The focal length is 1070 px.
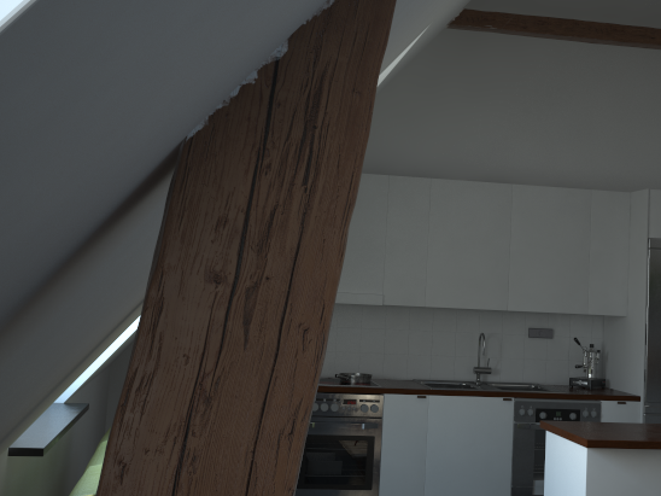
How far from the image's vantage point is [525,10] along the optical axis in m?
8.13

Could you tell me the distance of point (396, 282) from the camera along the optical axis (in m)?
7.47

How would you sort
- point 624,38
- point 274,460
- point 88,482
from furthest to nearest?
1. point 624,38
2. point 88,482
3. point 274,460

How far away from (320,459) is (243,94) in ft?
21.0

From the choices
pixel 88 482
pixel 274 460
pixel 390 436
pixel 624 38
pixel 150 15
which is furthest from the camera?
pixel 624 38

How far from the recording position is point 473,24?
7.62 m

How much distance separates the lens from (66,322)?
145 cm

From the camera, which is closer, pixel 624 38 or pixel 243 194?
pixel 243 194

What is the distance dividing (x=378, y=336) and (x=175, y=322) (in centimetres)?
708

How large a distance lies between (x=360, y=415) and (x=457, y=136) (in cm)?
227

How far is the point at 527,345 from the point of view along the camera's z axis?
803cm

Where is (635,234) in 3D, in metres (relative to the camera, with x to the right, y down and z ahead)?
(2.19, -0.09, 7.57)

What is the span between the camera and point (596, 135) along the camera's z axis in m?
8.16

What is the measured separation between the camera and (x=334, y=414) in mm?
7117

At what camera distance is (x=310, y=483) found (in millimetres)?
7085

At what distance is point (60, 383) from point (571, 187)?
5.81 m

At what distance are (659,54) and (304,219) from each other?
7.95 m

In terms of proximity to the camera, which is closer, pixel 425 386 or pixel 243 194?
pixel 243 194

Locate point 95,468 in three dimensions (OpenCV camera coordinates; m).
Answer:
(-0.89, 0.84, 4.30)

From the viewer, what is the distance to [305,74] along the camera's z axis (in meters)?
0.89

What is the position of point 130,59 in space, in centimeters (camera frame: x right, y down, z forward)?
(-9, -9, 50)

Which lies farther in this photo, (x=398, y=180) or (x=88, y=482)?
(x=398, y=180)

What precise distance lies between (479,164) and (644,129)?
1.38 m
